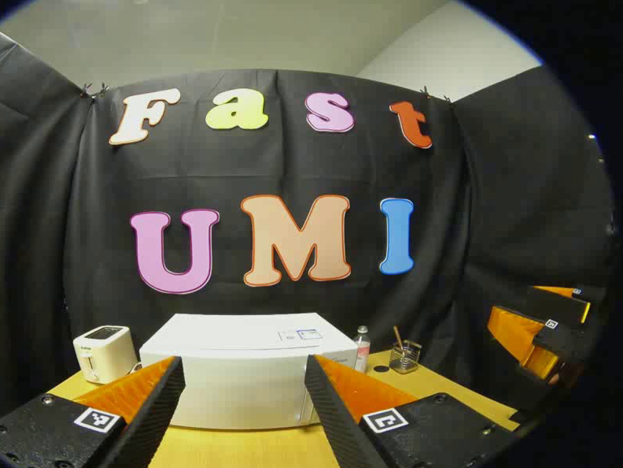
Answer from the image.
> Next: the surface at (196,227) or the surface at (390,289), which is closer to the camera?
The surface at (196,227).
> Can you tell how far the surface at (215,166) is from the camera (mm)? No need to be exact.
733 millimeters.
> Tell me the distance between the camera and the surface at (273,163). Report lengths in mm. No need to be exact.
780 millimeters.
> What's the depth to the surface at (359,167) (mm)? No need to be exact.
859 millimeters.
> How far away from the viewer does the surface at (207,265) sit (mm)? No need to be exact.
695 millimeters.
